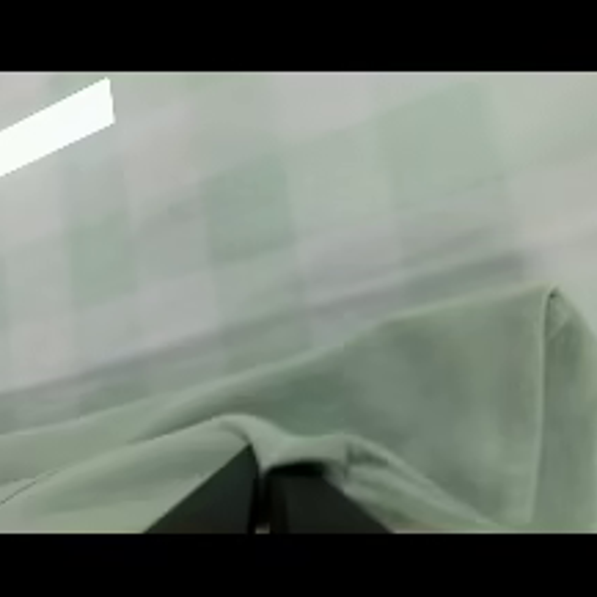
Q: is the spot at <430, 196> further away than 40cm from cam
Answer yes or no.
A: no
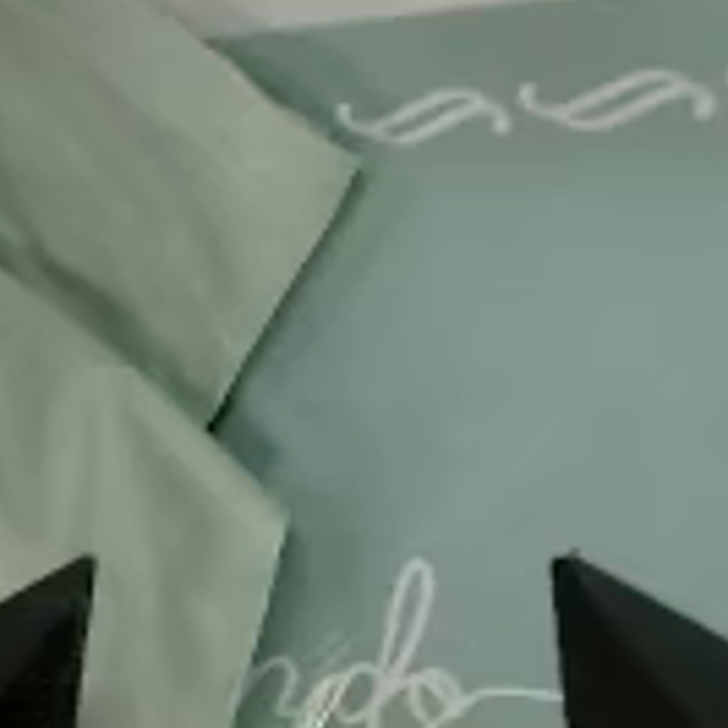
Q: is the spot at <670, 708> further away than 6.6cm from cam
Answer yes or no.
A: yes
